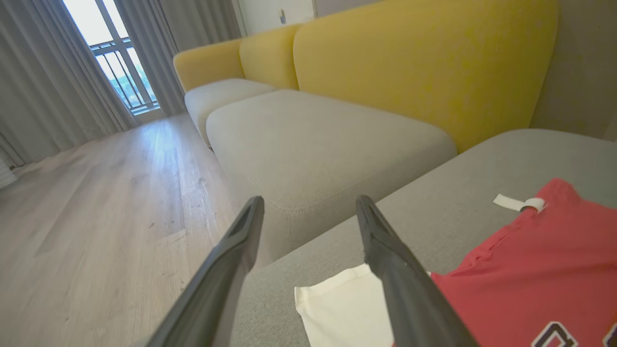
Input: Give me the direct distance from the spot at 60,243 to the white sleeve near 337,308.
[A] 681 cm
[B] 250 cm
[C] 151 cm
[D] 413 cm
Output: [C]
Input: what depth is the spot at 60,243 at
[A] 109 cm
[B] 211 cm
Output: [A]
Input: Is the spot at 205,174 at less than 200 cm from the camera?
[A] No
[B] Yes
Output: [B]
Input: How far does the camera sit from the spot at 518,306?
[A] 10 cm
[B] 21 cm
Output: [B]
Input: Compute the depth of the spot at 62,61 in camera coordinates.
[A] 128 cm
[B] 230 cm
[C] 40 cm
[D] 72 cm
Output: [B]
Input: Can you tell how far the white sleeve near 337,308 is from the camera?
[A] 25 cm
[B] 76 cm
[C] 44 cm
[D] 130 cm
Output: [A]
